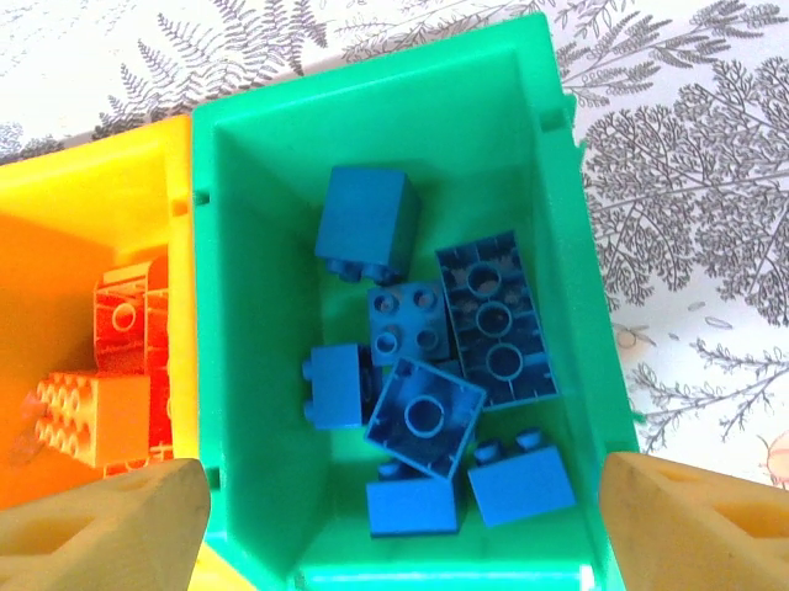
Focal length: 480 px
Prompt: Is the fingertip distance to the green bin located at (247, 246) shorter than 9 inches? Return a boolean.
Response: True

